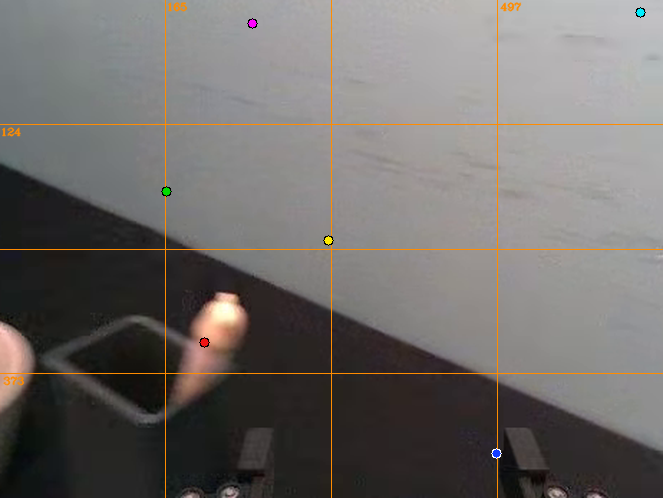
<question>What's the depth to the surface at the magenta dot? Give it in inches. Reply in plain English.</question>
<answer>It's roughly 20.7 inches from the lens.</answer>
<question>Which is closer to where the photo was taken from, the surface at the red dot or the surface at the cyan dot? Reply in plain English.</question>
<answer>The surface at the red dot, by the look of it.</answer>
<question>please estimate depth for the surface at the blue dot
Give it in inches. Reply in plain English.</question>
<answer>16.0 inches, roughly.</answer>
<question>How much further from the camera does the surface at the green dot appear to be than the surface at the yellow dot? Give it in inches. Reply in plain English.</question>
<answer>Around 3.8 inches deeper.</answer>
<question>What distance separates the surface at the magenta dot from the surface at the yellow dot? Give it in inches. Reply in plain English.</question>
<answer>8.3 inches</answer>
